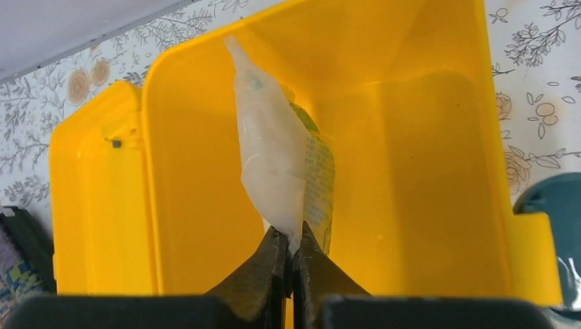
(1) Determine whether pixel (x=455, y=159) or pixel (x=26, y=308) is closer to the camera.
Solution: Pixel (x=26, y=308).
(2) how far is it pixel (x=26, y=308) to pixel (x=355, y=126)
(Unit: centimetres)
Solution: 24.9 centimeters.
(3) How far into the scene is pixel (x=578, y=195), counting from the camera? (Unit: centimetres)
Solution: 11.9 centimeters.
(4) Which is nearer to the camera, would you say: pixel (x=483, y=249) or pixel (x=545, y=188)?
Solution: Pixel (x=545, y=188).
